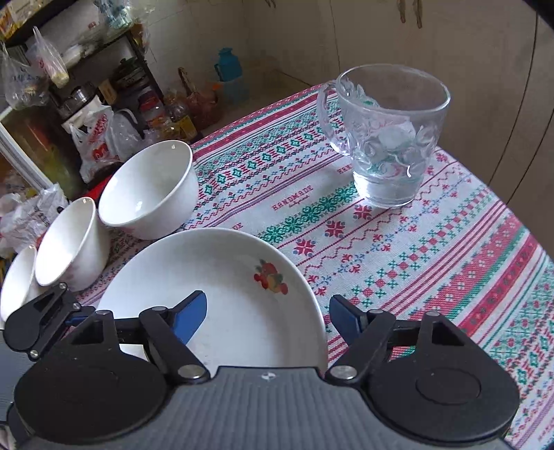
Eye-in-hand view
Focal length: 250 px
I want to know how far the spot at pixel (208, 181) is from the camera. 26.8 cm.
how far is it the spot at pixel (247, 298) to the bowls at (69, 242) 24.7 cm.
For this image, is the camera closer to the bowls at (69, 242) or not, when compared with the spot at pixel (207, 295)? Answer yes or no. No.
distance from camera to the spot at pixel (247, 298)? 17.0 cm.
